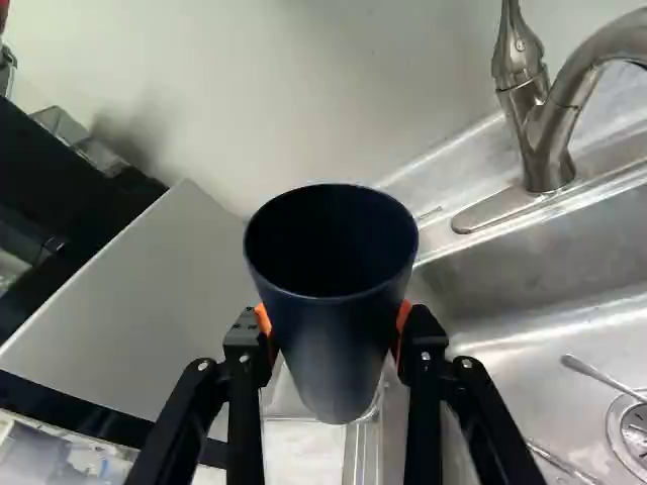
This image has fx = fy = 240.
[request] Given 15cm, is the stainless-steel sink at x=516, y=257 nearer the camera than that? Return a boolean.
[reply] false
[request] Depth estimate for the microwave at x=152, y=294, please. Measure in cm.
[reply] 33.1
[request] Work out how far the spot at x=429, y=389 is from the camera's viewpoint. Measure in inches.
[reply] 4.2
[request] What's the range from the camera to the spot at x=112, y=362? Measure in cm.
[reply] 27.4
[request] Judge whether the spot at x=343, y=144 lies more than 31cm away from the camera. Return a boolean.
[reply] true
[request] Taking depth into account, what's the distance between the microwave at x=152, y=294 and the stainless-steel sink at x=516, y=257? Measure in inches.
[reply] 20.5
